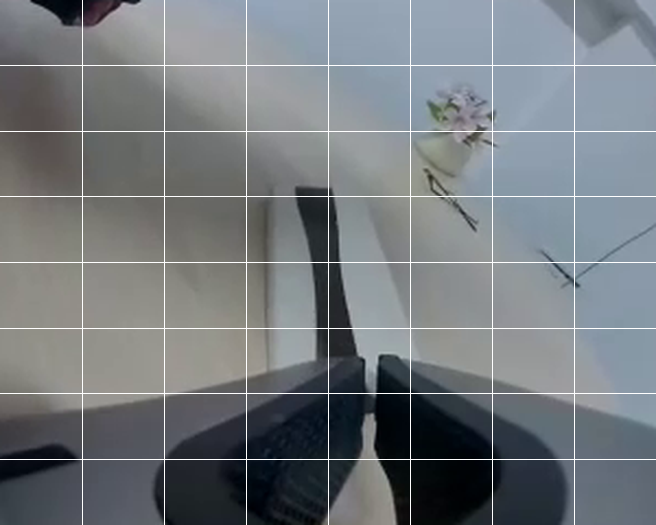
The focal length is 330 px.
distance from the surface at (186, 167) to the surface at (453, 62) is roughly 1042 millimetres
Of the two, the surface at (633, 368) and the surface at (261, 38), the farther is the surface at (633, 368).
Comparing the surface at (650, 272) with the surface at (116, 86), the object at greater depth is the surface at (650, 272).
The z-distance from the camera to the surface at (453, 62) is 914 millimetres.
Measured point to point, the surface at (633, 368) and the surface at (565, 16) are 1298 millimetres apart.
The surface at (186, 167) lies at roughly 226 millimetres from the camera.
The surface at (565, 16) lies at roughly 724 millimetres from the camera.
